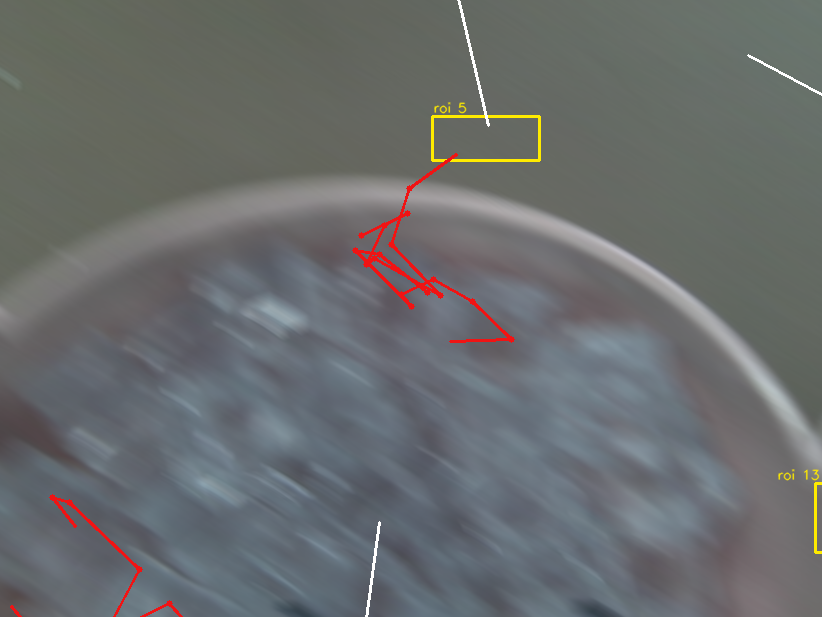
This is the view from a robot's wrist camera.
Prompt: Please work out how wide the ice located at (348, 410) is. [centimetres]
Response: I'd say 2.4 centimeters.

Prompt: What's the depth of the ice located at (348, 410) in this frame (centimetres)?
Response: It's about 14.3 centimeters away.

